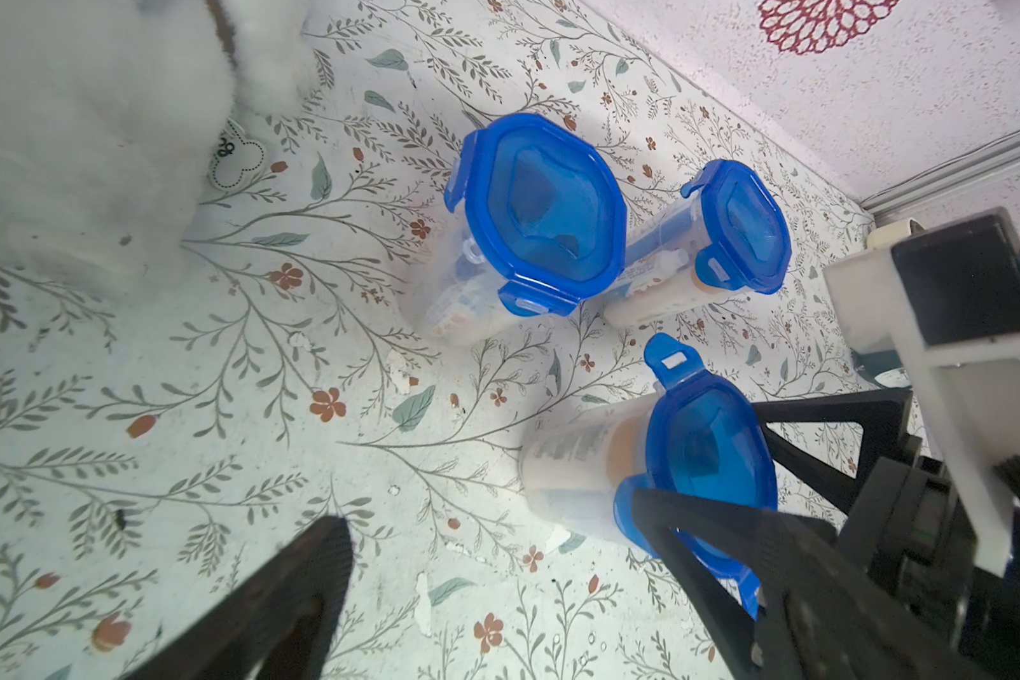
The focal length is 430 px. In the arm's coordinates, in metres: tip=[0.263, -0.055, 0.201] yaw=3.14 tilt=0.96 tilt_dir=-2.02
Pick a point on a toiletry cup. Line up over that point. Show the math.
Toiletry cup: pixel (573, 471)
Where the gripper would land: (389, 495)
Error right in the image ≈ 0.084 m
Error up in the image ≈ 0.012 m
Image right, in the arm's axes = (cos(yaw), sin(yaw)) = (cos(3.14), sin(3.14)) = (-1.000, 0.002)
Image up, in the arm's axes = (-sin(yaw), cos(yaw)) = (-0.002, -1.000)
Move = error right × image right + error up × image up = 0.084 × (-1.000, 0.002) + 0.012 × (-0.002, -1.000) = (-0.084, -0.012) m
Goal = tip + move = (0.263, -0.055) + (-0.084, -0.012) = (0.179, -0.067) m
Distance to move = √((-0.084)² + (-0.012)²) = 0.085 m
Lined up before the move (within 0.02 m)? 0.085 ≥ 0.02, so no
